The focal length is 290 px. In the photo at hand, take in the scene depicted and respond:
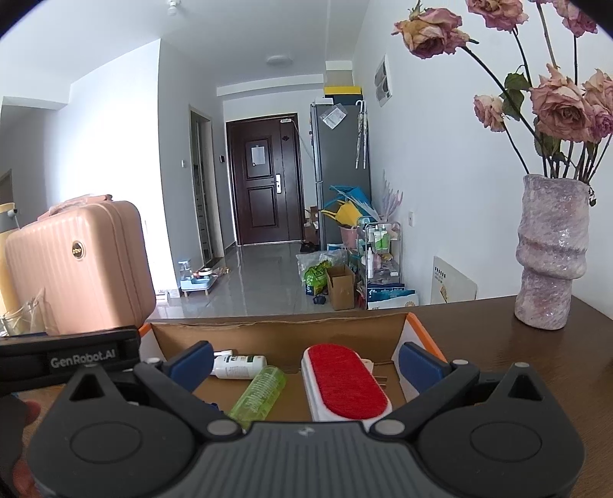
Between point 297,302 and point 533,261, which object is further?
point 297,302

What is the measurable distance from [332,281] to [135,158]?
220.1cm

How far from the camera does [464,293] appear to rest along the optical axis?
1029 millimetres

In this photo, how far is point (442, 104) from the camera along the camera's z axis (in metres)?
1.00

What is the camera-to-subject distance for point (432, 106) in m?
1.10

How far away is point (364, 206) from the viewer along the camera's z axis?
7.095 feet

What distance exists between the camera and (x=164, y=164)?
2.37 meters

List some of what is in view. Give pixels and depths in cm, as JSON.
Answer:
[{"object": "box", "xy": [419, 331], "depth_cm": 27.4}, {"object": "table", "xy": [517, 356], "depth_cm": 30.1}]

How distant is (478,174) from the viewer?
33.72 inches

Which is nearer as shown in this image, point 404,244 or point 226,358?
point 226,358

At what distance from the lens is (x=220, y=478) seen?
4.0 cm

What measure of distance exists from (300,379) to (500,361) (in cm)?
26.3

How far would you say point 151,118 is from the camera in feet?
6.88

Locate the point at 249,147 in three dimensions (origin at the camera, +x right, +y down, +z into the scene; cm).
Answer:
(-94.0, -209.0, 422.5)

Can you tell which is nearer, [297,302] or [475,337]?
[475,337]

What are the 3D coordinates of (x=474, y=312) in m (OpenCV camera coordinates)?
(0.292, 0.063, 0.435)

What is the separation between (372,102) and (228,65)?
7.114 ft

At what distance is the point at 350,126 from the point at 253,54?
166.5cm
